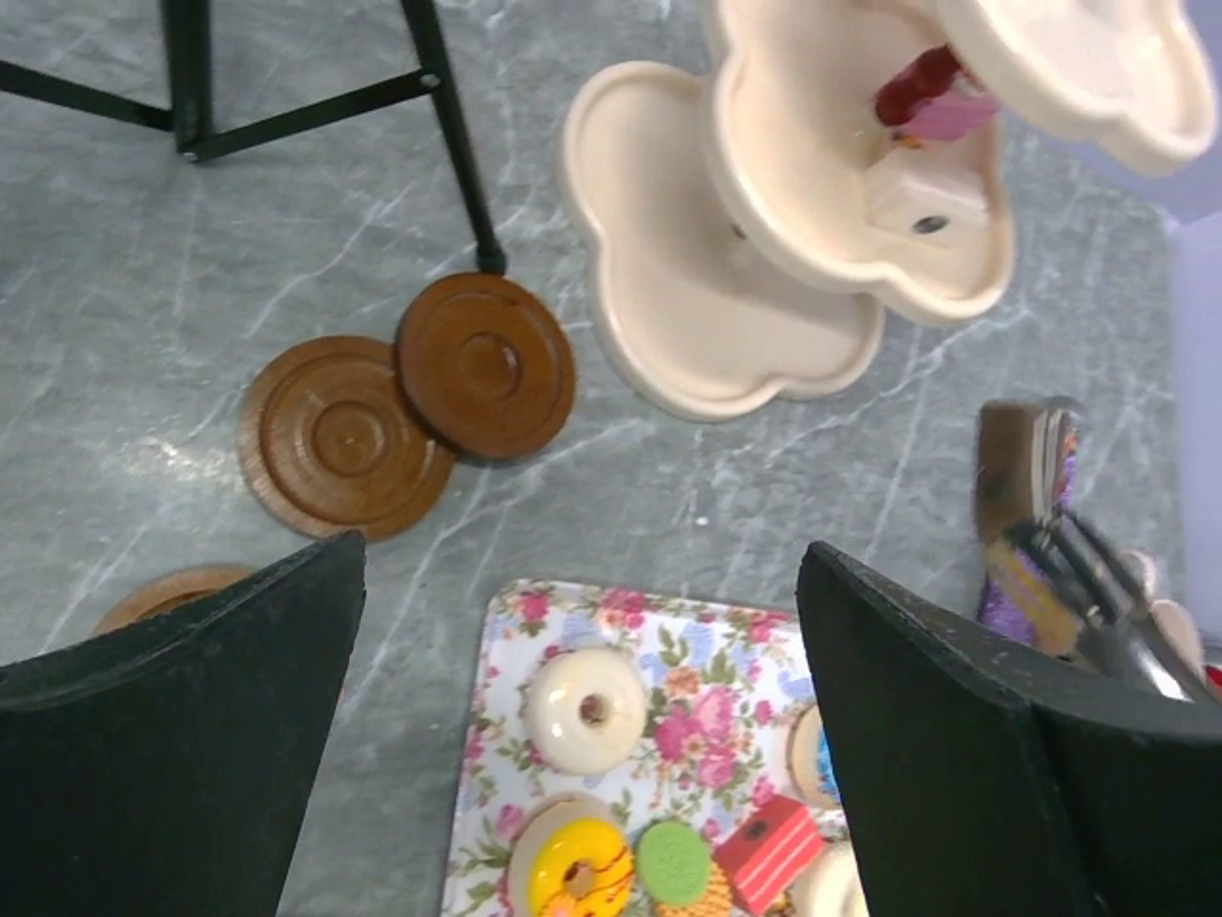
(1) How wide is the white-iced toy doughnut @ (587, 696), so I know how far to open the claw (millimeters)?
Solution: 68 mm
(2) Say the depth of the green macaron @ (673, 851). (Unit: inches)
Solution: 16.9 in
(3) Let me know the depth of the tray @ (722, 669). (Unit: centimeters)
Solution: 48.1 cm
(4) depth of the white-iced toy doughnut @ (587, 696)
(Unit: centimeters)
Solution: 41.9 cm
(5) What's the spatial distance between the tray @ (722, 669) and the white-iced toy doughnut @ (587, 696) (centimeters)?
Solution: 10.5 cm
